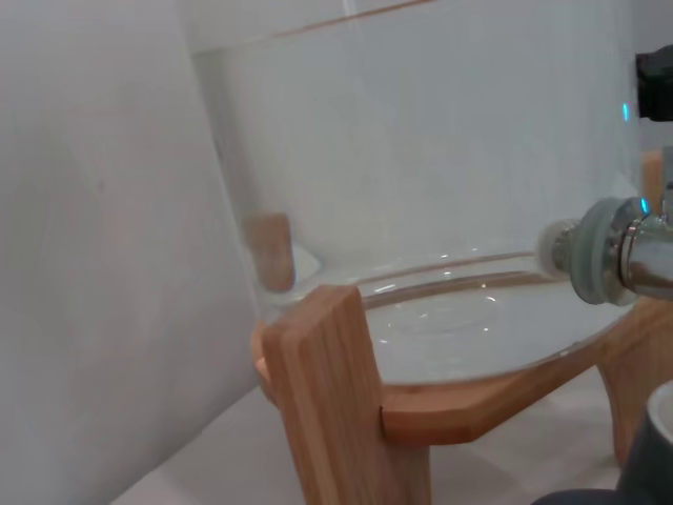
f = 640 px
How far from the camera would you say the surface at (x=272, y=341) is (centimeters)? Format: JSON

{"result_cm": 16.8}

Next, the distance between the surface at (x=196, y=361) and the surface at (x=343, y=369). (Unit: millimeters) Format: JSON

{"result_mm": 253}

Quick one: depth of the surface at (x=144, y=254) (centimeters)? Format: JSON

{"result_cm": 38.1}

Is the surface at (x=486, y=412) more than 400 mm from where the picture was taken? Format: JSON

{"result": false}

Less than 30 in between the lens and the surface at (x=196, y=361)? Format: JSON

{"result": true}

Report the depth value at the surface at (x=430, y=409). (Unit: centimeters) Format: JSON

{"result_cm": 19.2}

